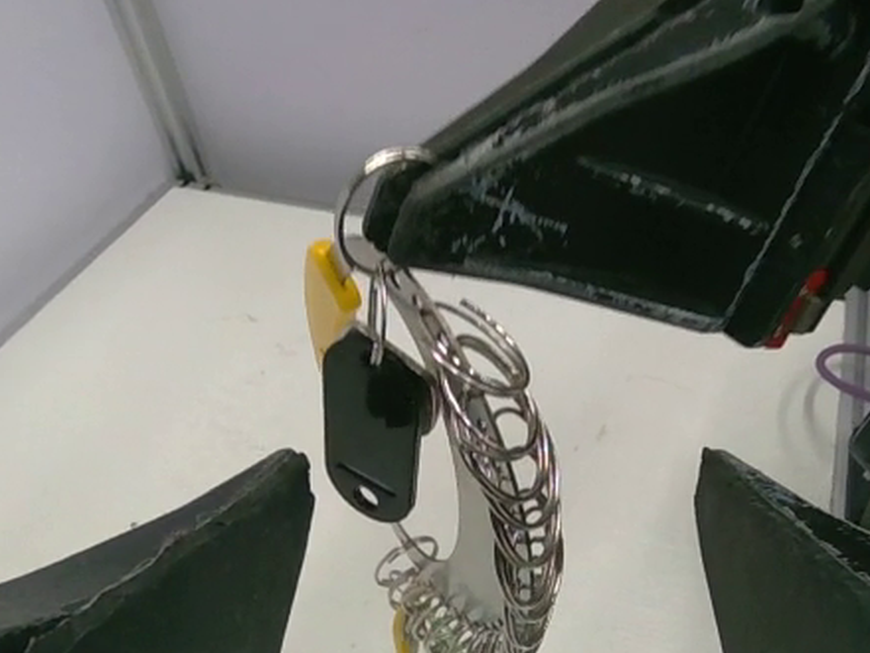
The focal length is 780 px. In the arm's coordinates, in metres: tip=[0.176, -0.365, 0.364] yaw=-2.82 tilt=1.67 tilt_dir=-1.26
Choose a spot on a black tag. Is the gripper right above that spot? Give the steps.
Black tag: pixel (368, 428)
Going straight down, the gripper lands: below the image
Gap right in the image ≈ -0.025 m
Gap up in the image ≈ -0.001 m
Image right, in the arm's axes = (cos(yaw), sin(yaw)) = (cos(-2.82), sin(-2.82)) = (-0.949, -0.316)
Image up, in the arm's axes = (-sin(yaw), cos(yaw)) = (0.316, -0.949)
Move = gap right × image right + gap up × image up = -0.025 × (-0.949, -0.316) + (-0.001) × (0.316, -0.949) = (0.023, 0.009) m
New position = tip + move = (0.176, -0.365) + (0.023, 0.009) = (0.199, -0.356) m
Length of the move = √(0.023² + 0.009²) = 0.025 m
Lined up (within 0.02 m)? 0.025 ≥ 0.02, so no
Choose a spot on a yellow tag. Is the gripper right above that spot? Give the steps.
Yellow tag: pixel (329, 283)
Going straight down, the gripper lands: below the image
Gap right in the image ≈ -0.030 m
Gap up in the image ≈ 0.014 m
Image right, in the arm's axes = (cos(yaw), sin(yaw)) = (cos(-2.82), sin(-2.82)) = (-0.949, -0.316)
Image up, in the arm's axes = (-sin(yaw), cos(yaw)) = (0.316, -0.949)
Move = gap right × image right + gap up × image up = -0.030 × (-0.949, -0.316) + 0.014 × (0.316, -0.949) = (0.033, -0.004) m
New position = tip + move = (0.176, -0.365) + (0.033, -0.004) = (0.209, -0.369) m
Length of the move = √(0.033² + (-0.004)²) = 0.033 m
Lined up (within 0.02 m)? 0.033 ≥ 0.02, so no
